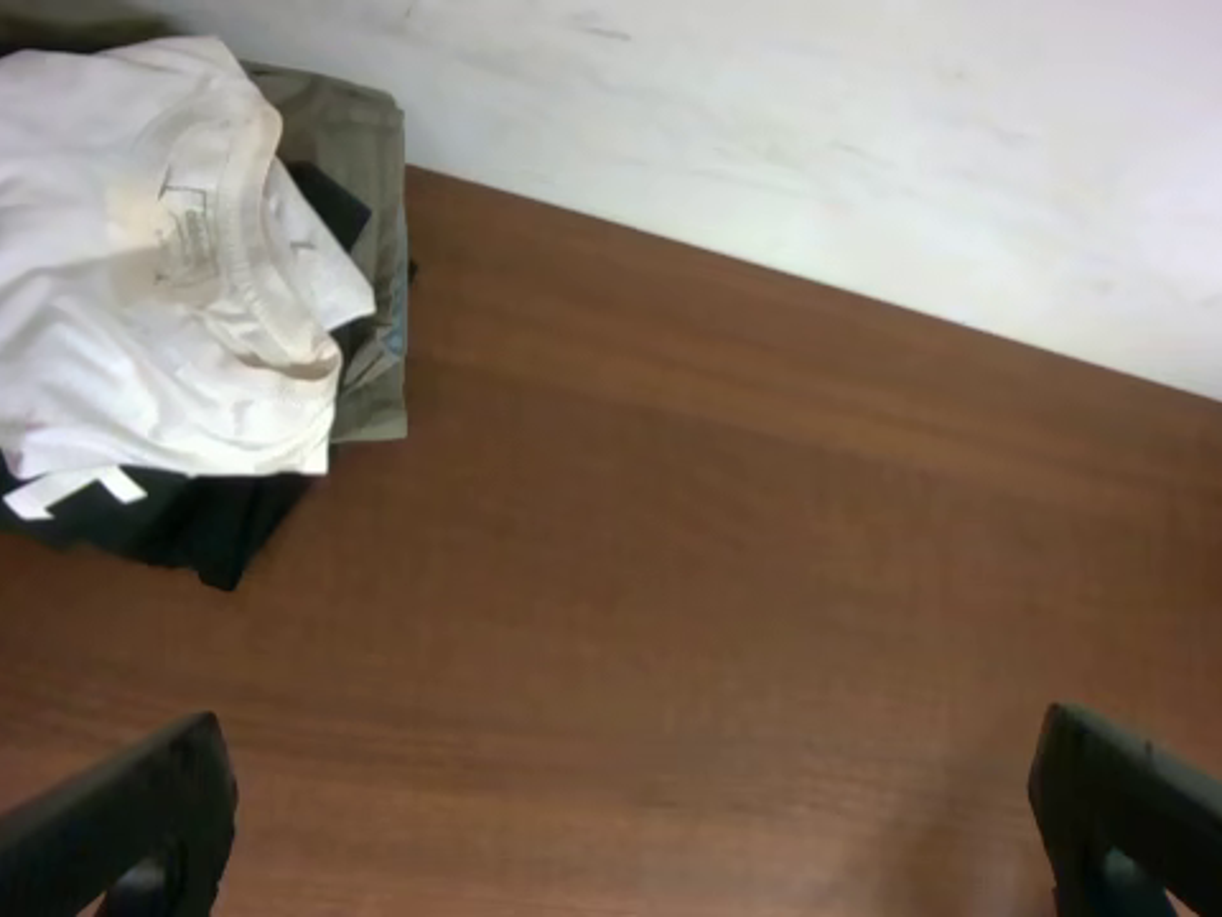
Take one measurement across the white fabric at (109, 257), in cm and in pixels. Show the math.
Real span ≈ 20.4 cm
Opposite edges: (92, 56), (128, 462)
Apparent span = √((128 - 92)² + (462 - 56)²) = 408 px
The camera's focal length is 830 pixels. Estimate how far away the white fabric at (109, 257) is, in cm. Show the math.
Distance from the camera = focal length · real span / apparent span = 830 · 20.4 / 408 = 41.5 cm
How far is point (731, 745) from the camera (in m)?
0.55
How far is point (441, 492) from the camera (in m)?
0.55
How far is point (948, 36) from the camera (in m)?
0.47
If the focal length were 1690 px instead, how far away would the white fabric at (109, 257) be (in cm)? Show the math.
Distance from the camera = focal length · real span / apparent span = 1690 · 20.4 / 408 = 84.5 cm
